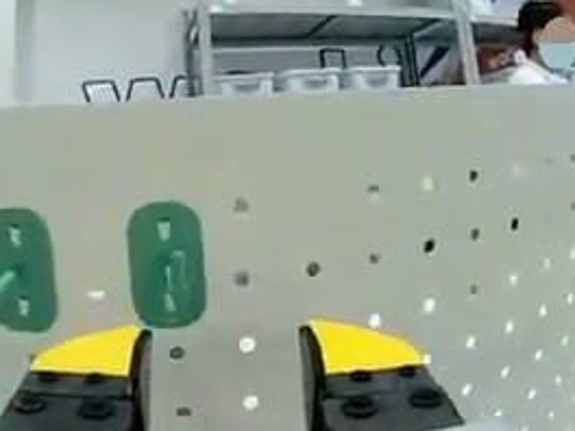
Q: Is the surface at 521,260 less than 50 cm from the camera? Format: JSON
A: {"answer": true}
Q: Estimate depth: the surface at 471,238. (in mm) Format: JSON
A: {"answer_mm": 193}
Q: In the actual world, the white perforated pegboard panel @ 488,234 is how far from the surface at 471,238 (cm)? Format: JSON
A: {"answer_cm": 1}
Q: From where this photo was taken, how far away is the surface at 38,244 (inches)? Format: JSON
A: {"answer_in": 6}
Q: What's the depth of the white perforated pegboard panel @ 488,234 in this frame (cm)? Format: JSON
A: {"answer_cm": 20}
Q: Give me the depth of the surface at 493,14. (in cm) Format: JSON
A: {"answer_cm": 254}
